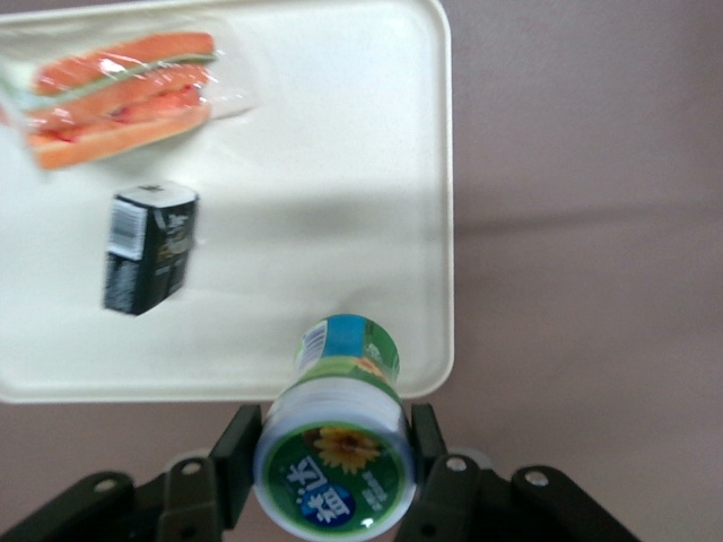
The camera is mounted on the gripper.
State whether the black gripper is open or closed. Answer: The gripper is closed around an object, which keeps its fingers apart.
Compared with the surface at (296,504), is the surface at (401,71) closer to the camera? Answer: No
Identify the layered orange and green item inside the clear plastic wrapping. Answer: It looks like a wrapped sandwich.
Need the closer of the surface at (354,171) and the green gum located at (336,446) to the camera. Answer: The green gum located at (336,446).
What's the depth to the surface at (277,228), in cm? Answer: That's 29.5cm.
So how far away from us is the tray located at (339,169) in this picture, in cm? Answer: It's about 27.9cm away.
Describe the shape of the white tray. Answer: The white tray is rectangular with rounded corners.
